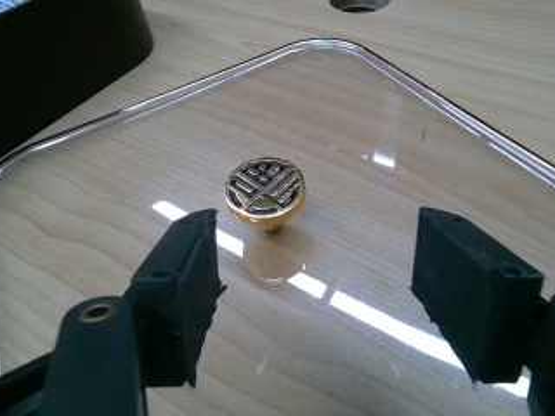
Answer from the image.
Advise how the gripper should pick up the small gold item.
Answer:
Close the jaws gently around the sides of its round top and lift straight up.
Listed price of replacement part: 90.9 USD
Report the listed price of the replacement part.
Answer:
The replacement part is listed at 90.9 USD.
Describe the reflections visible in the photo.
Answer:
Bright white streaks on the clear surface.
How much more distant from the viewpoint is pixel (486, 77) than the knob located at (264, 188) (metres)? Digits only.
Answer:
0.081
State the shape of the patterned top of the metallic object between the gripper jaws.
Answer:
Round, like a disc.
